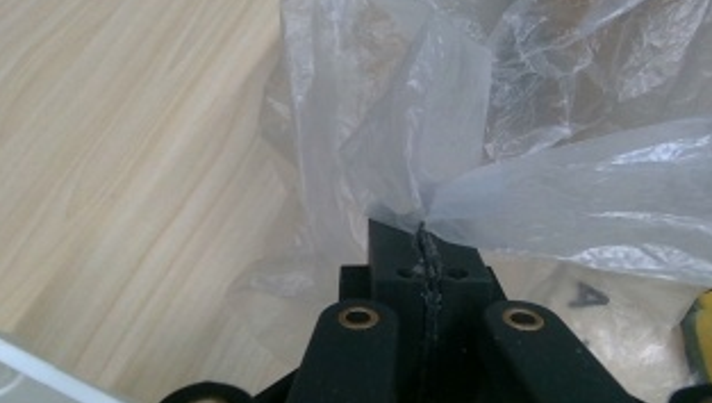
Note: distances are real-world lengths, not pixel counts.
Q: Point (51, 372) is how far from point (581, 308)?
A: 196 millimeters.
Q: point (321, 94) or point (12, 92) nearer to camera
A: Point (321, 94).
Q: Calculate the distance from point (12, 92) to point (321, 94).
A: 248 millimeters.
